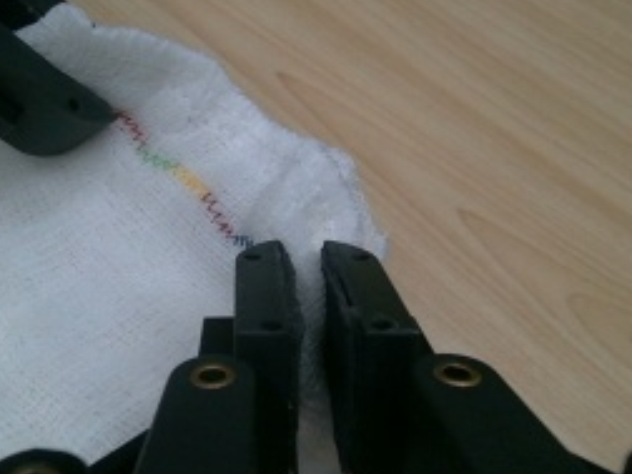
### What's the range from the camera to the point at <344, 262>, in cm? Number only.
9.5

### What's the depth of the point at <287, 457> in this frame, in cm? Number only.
7.6

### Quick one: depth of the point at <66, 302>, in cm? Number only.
10.6

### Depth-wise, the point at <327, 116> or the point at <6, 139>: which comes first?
point at <6, 139>

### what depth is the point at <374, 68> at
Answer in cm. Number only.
19.8

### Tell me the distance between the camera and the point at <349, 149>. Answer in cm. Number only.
17.6

